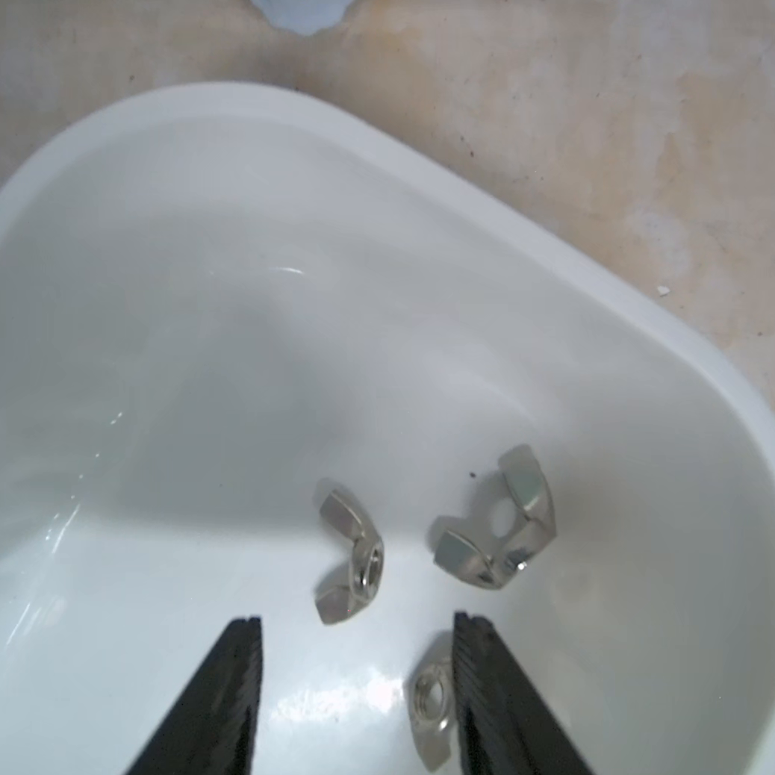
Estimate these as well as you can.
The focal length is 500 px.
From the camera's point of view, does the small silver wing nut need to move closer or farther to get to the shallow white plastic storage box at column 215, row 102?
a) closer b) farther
a
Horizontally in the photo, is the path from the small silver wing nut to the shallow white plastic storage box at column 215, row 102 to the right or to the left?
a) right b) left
b
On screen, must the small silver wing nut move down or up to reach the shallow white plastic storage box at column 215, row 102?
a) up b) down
a
